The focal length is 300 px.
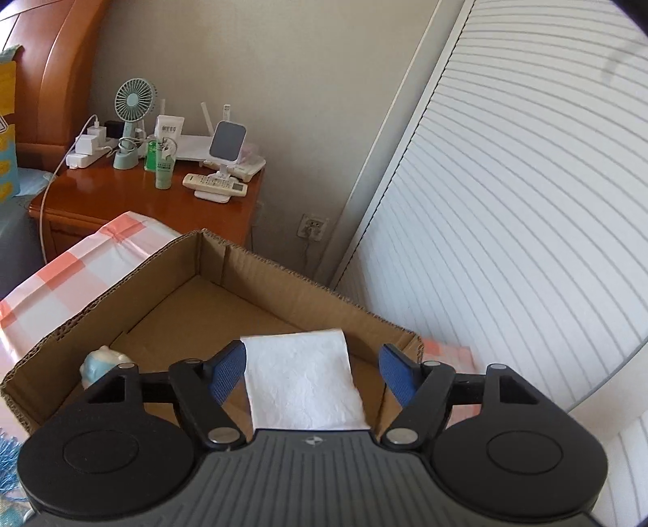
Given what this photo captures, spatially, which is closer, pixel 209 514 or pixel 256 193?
pixel 209 514

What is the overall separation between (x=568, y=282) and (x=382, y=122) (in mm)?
657

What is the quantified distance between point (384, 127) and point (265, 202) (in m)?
0.417

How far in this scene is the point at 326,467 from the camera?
1.83 inches

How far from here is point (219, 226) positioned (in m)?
0.519

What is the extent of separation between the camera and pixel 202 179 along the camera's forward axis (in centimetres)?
56.3

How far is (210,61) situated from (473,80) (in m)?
0.627

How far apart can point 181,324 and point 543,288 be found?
410 millimetres

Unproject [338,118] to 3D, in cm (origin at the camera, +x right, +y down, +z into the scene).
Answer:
(6.8, -42.9, 73.0)

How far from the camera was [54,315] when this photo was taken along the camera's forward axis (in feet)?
0.743

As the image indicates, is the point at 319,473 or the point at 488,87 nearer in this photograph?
the point at 319,473

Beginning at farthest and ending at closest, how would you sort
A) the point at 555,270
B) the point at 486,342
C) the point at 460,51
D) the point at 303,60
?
1. the point at 303,60
2. the point at 460,51
3. the point at 486,342
4. the point at 555,270

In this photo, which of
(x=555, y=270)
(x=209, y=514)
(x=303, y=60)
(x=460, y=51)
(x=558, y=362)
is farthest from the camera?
(x=303, y=60)

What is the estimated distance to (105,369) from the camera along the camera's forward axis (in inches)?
6.43

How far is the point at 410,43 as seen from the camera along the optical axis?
1.912 feet

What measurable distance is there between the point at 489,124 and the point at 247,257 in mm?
468

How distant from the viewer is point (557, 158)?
0.276 m

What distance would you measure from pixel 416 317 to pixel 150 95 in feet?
2.365

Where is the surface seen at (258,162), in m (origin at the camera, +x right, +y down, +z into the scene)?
(-0.136, -0.286, 0.704)

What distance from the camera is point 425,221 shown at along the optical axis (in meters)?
0.590

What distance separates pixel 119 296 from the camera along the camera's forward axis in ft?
0.692

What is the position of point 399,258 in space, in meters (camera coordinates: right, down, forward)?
(0.195, -0.045, 0.668)

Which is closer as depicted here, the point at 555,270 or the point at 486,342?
the point at 555,270
